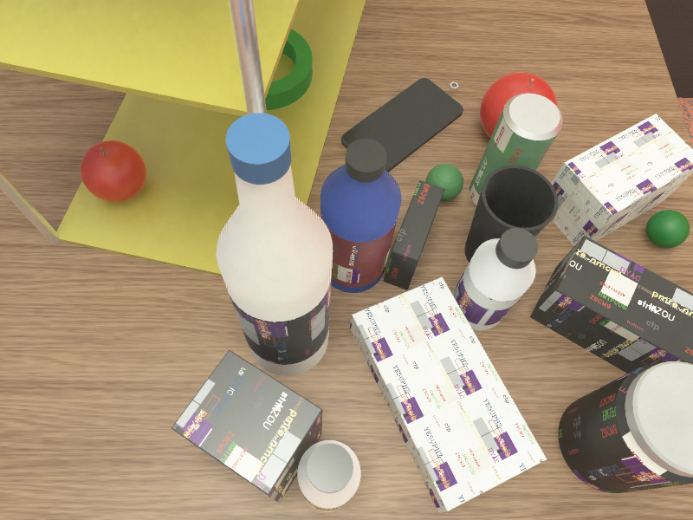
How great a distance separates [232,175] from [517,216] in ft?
0.981

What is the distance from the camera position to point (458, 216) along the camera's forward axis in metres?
0.603

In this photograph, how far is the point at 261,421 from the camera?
15.30 inches

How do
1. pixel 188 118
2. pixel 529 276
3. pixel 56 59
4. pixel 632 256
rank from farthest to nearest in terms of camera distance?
pixel 188 118 > pixel 632 256 > pixel 529 276 > pixel 56 59

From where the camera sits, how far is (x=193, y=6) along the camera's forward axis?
0.358m

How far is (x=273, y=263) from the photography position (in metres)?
0.332

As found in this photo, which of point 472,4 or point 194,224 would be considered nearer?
point 194,224

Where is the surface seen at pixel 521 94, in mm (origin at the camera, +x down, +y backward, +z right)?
(-148, -505, 157)

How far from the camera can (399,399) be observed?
1.571 ft

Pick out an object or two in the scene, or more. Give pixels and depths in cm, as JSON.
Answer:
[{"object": "box", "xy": [413, 235], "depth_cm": 51.2}, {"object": "can", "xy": [519, 137], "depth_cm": 49.1}, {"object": "bottle", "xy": [360, 216], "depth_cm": 43.7}]

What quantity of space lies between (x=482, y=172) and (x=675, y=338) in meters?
0.227

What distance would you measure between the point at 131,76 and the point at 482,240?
0.330m

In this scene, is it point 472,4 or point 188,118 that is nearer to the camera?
point 188,118

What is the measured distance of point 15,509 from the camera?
463mm

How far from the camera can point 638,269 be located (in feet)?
1.657

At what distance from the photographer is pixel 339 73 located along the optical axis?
2.221 ft

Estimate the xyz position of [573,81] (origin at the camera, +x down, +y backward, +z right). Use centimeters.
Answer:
(-21.9, -69.4, 27.9)

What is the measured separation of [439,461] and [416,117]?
1.244ft
